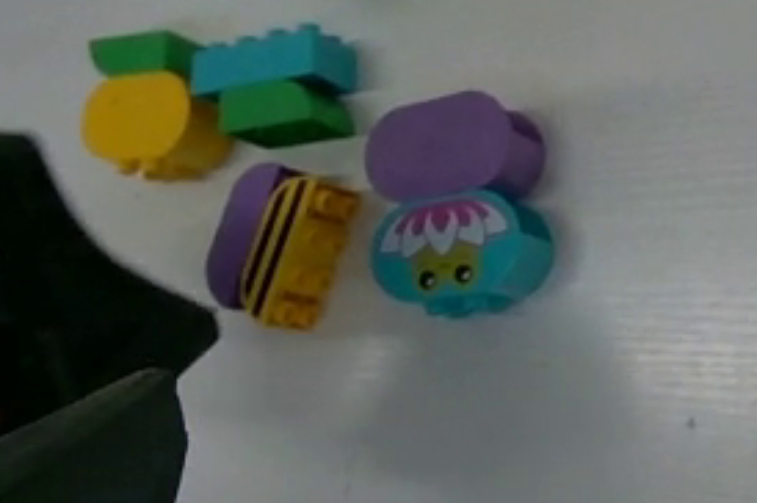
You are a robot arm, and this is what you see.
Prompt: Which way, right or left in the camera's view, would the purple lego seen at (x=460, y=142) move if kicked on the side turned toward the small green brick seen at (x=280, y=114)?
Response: Right.

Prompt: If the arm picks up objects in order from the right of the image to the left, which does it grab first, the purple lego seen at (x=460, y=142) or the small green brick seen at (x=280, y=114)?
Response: The purple lego.

